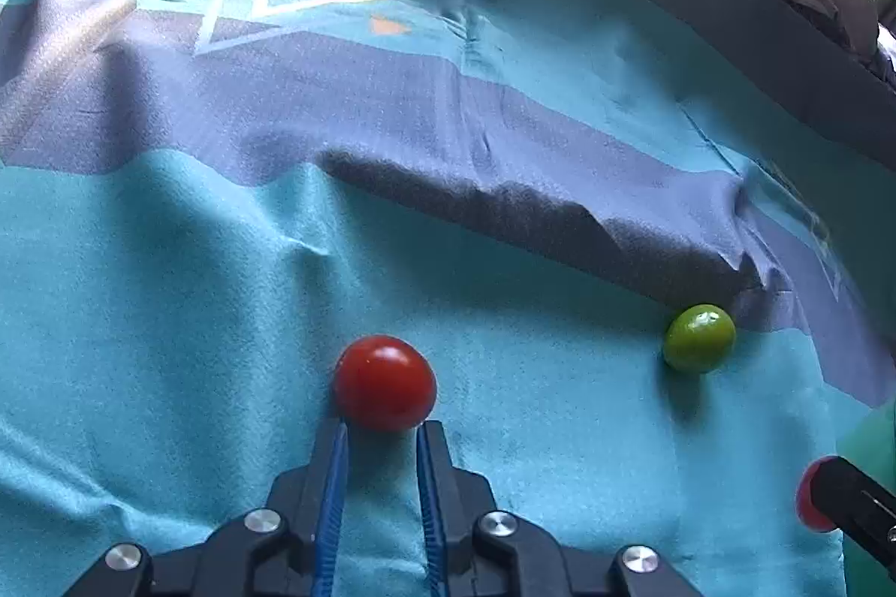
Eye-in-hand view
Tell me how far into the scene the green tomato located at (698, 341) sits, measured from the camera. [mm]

~178 mm

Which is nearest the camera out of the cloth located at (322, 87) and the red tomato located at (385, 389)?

the red tomato

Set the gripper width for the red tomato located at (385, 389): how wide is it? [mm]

~30 mm

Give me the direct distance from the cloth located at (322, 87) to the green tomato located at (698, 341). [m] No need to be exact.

~0.23 m

